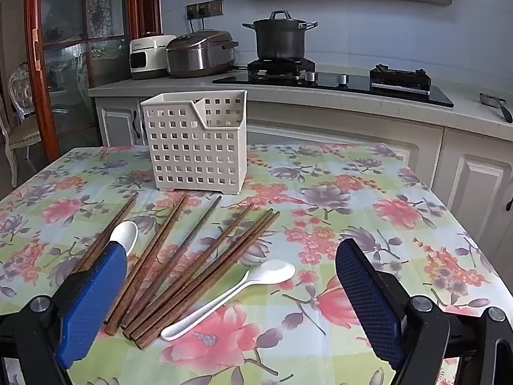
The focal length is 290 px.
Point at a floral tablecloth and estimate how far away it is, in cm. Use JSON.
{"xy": [324, 352], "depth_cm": 19.7}
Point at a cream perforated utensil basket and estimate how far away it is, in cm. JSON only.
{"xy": [196, 142], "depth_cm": 42.3}
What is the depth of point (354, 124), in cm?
73.9
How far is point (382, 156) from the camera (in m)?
0.57
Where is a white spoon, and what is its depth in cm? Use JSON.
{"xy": [127, 234], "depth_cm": 34.3}
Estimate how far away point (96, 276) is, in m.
0.09
